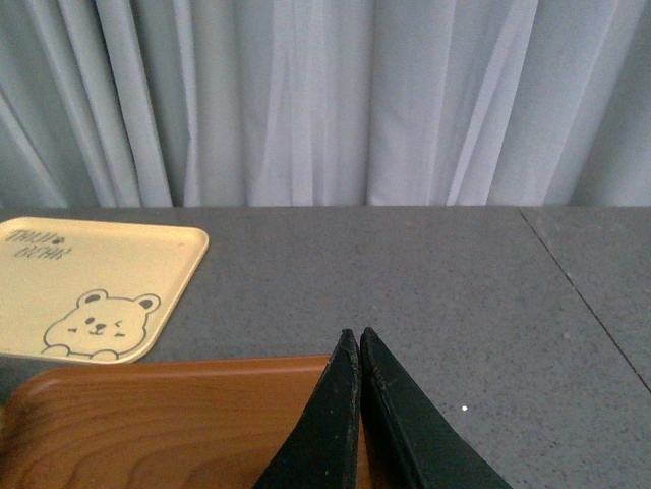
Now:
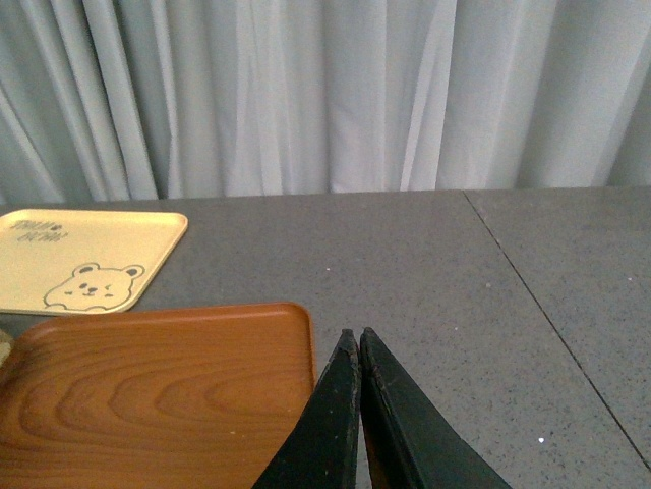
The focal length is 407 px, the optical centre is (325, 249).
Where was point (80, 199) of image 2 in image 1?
[85, 203]
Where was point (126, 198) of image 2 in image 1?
[137, 204]
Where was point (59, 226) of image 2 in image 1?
[61, 239]
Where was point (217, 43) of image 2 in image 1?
[248, 33]
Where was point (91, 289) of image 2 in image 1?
[98, 326]
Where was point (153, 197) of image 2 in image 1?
[167, 204]
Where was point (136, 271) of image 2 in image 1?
[151, 303]
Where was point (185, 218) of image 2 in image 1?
[205, 235]
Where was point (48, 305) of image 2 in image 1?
[48, 346]
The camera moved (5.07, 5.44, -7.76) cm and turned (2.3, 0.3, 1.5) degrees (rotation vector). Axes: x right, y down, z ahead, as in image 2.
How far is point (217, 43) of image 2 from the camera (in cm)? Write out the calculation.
In image 1: (248, 33)
Lens distortion: small
With the camera's turn undone = (248, 33) rotated by (-2.3, -0.3, -1.5) degrees = (242, 55)
Shift in x = 242 - 217 = 25 px
Pixels from centre = 242 - 325 = -83 px
Depth = (focal length · move right - pixels from centre · move ahead) / shift = (407 · 5.07 - (-83) · (-7.76)) / 25 = (2063.49 - 644.08) / 25 = 1419.41 / 25 = 56.8 cm
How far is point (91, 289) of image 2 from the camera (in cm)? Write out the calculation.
In image 1: (98, 326)
Lens distortion: small
With the camera's turn undone = (98, 326) rotated by (-2.3, -0.3, -1.5) degrees = (96, 349)
Shift in y = 349 - 289 = 60 px
Pixels from centre = 349 - 249 = 100 px
Depth = (focal length · move down - pixels from centre · move ahead) / shift = (407 · 5.44 - 100 · (-7.76)) / 60 = (2214.08 - (-776)) / 60 = 2990.08 / 60 = 49.8 cm
